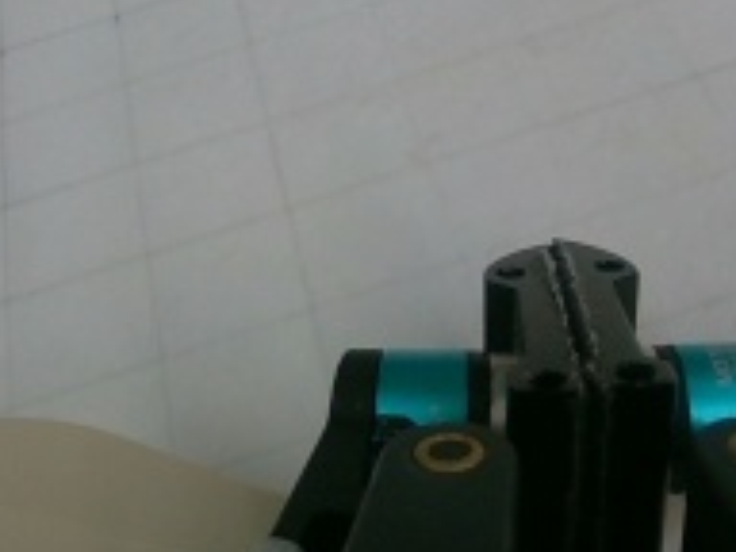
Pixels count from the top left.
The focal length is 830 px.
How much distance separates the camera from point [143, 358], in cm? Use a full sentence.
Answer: From the viewpoint of this photo, point [143, 358] is 12.7 cm away.
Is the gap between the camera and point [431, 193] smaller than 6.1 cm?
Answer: No
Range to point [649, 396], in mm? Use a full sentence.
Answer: Looking through the camera, point [649, 396] is about 71 mm away.
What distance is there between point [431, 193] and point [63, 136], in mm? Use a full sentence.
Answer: The distance separating point [431, 193] and point [63, 136] is roughly 69 mm.
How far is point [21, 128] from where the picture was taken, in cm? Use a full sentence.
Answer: The range from the camera to point [21, 128] is 15.8 cm.
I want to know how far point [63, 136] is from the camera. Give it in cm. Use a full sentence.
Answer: The estimated depth of point [63, 136] from the camera is 15.5 cm.
